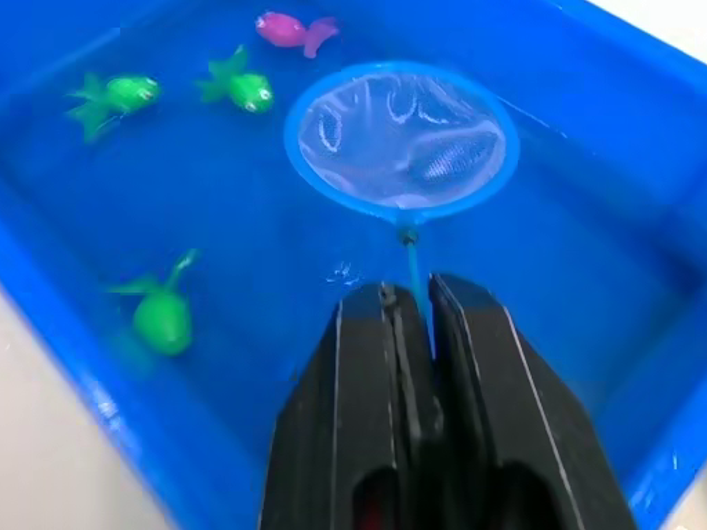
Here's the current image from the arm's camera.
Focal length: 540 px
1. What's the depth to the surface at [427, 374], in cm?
7.0 cm
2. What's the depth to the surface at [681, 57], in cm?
17.6 cm
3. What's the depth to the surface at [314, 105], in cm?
18.6 cm
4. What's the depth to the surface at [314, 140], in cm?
18.2 cm
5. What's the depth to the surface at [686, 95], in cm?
17.4 cm
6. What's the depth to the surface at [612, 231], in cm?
20.5 cm
